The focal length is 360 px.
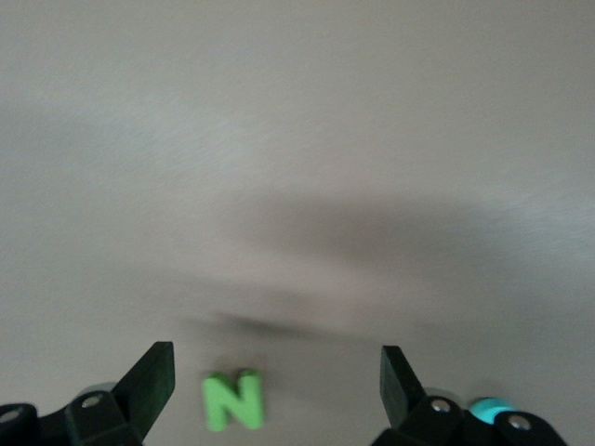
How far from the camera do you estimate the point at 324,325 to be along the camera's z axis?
203mm

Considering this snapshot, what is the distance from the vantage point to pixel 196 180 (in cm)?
19.7

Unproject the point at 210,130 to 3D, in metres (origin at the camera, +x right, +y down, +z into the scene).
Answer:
(-0.048, -0.052, 0.194)

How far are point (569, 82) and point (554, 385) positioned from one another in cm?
16.6

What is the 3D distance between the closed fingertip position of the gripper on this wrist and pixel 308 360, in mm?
46

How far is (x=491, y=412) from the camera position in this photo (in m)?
0.196

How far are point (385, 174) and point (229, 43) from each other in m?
0.108

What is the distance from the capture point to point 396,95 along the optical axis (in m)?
0.190

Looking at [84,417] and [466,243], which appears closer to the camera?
[84,417]

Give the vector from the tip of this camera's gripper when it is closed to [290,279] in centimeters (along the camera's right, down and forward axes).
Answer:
(0.5, -3.3, 3.6)

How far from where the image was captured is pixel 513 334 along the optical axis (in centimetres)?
20.0

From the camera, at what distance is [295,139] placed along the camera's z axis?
193 millimetres

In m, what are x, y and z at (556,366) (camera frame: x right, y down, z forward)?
(0.144, 0.079, 0.202)

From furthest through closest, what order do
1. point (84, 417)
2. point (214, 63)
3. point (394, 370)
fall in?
point (214, 63) > point (394, 370) > point (84, 417)

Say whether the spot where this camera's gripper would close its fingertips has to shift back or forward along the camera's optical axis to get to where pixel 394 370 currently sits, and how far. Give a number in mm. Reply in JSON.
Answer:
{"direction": "back", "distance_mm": 36}

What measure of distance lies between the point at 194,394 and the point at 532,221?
0.700 feet

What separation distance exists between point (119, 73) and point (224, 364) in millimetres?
171

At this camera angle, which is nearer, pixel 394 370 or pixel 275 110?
pixel 394 370

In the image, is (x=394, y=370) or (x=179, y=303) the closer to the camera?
(x=394, y=370)

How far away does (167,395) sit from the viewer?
0.474 ft

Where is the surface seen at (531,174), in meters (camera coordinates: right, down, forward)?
(0.124, -0.028, 0.192)

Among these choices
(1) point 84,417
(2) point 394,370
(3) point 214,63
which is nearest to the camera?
(1) point 84,417

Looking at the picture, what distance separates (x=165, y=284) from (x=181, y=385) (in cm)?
6.0

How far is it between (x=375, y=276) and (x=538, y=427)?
0.362ft

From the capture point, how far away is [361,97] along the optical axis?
0.190 m

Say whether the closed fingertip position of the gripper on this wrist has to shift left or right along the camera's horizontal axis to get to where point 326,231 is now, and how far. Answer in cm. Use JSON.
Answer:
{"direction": "right", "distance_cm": 2.5}

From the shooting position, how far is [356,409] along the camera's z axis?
0.207 metres
